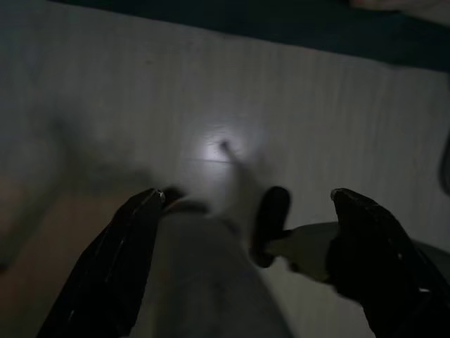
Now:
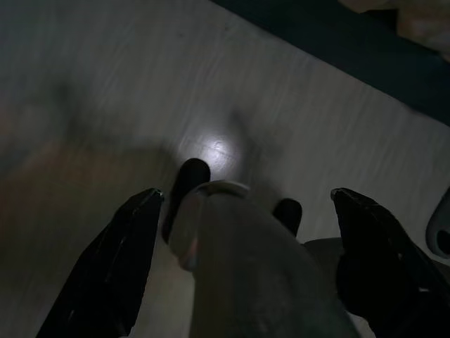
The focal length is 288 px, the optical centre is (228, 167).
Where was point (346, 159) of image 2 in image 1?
[340, 132]
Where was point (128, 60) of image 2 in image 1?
[107, 99]
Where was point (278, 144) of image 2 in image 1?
[270, 136]
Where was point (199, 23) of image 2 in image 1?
[163, 45]
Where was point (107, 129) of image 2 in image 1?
[107, 168]
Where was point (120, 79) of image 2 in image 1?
[105, 119]
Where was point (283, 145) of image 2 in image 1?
[275, 136]
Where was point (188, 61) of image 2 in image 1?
[163, 84]
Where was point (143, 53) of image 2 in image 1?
[120, 89]
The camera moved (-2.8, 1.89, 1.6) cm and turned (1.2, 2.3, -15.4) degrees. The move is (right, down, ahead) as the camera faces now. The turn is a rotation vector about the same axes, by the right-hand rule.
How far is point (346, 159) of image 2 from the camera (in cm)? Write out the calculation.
Same point in image 1: (340, 132)
Lens distortion: small
Corrected for the turn = (340, 132) rotated by (-1.2, -2.3, 15.4) degrees = (331, 167)
Disparity in x = 331 - 346 = -15 px
Pixels from centre = 331 - 228 = 103 px
Depth = (focal length * move right - pixels from centre * move ahead) / disparity = (288 * (-2.8) - 103 * 1.6) / (-15) = (-806.4 - 164.8) / (-15) = -971.2 / (-15) = 64.7 cm
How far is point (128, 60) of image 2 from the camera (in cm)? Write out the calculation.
Same point in image 1: (107, 99)
Lens distortion: small
Corrected for the turn = (107, 99) rotated by (-1.2, -2.3, 15.4) degrees = (116, 73)
Disparity in y = 73 - 60 = 13 px
Pixels from centre = 73 - 167 = -94 px
Depth = (focal length * move down - pixels from centre * move ahead) / disparity = (288 * 1.89 - (-94) * 1.6) / 13 = (544.32 - (-150.4)) / 13 = 694.72 / 13 = 53.4 cm
